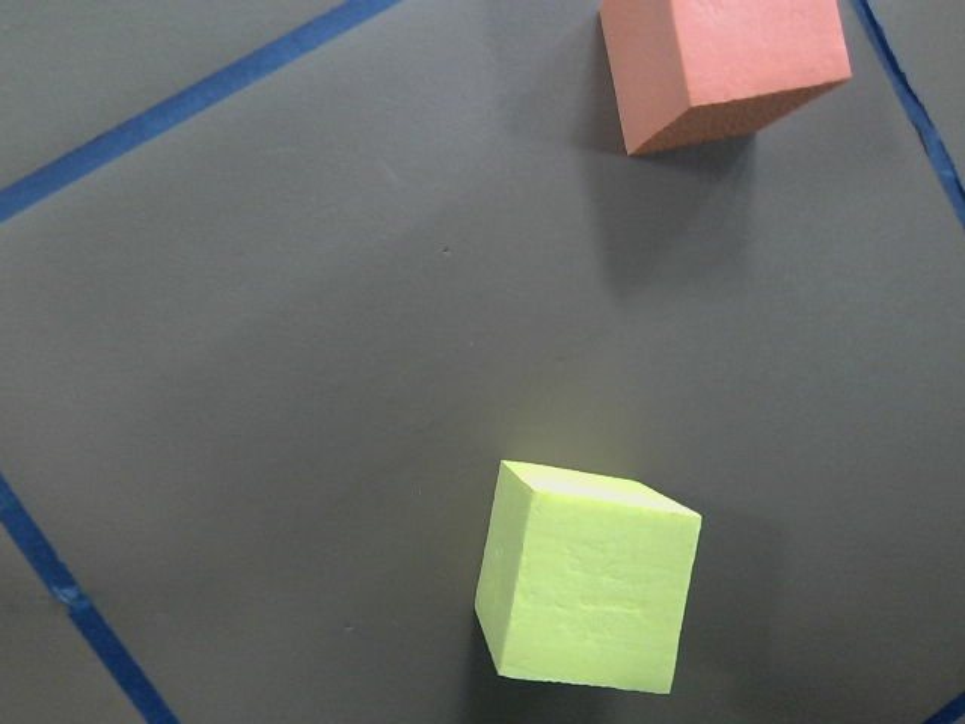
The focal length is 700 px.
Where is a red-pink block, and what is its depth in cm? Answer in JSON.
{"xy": [704, 68], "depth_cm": 22.8}
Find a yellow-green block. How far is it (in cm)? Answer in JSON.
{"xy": [588, 558], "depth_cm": 22.9}
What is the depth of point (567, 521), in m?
0.228
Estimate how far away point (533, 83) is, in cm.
28.0
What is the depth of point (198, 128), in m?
0.261
